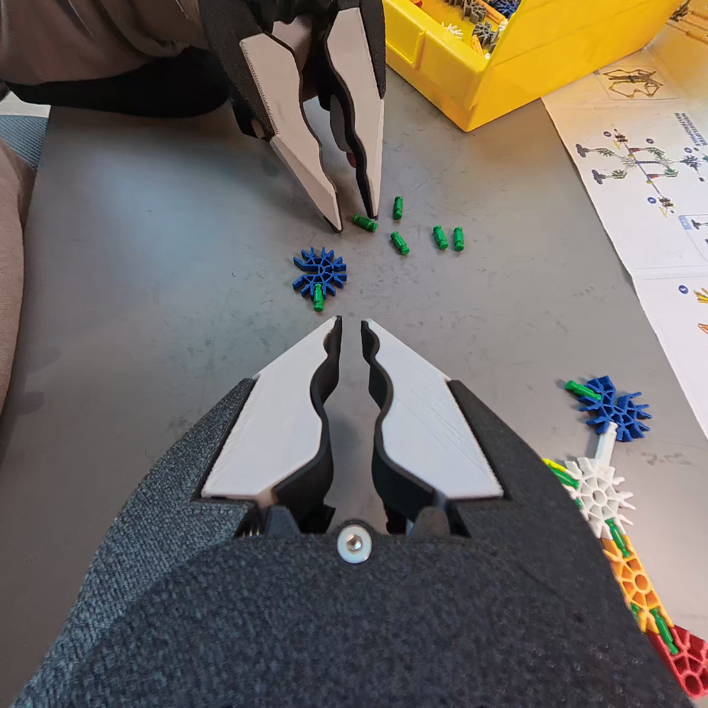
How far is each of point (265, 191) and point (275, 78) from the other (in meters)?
0.073

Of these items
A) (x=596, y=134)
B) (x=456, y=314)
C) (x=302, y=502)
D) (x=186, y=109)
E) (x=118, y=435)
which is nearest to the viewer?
(x=302, y=502)

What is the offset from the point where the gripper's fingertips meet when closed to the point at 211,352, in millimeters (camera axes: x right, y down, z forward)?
(-85, 14, 24)

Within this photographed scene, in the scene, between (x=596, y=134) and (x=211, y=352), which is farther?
(x=596, y=134)

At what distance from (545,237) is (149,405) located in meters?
0.286

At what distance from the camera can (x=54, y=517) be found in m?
0.143

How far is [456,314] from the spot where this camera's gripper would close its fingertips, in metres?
0.080

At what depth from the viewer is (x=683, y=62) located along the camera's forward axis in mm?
291

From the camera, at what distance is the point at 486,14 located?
1.022 feet

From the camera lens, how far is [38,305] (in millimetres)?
181

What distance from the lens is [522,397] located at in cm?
17.6

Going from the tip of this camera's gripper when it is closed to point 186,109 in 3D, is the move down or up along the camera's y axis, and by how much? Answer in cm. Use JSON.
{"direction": "up", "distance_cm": 18.4}

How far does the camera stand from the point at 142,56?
0.224 metres

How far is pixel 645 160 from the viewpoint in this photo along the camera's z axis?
25.5cm

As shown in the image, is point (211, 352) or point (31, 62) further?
point (31, 62)

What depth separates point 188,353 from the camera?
0.575ft

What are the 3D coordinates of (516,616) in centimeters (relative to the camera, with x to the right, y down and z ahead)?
(2.4, 3.9, 4.4)

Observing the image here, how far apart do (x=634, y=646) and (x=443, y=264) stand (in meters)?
0.196

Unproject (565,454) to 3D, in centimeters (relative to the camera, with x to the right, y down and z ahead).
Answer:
(11.8, 5.6, 16.6)

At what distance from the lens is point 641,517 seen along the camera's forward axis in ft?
0.513

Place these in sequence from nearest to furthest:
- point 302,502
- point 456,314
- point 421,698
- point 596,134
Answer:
point 421,698
point 302,502
point 456,314
point 596,134

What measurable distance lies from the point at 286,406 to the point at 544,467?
67 millimetres

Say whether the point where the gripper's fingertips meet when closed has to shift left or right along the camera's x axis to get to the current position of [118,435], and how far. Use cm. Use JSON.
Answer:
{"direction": "left", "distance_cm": 12.5}

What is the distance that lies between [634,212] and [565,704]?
31.7cm

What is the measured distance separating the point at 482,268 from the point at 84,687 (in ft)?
0.768

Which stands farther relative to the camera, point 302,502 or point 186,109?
point 186,109

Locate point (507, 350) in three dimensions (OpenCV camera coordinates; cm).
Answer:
(9.7, -0.2, 18.7)
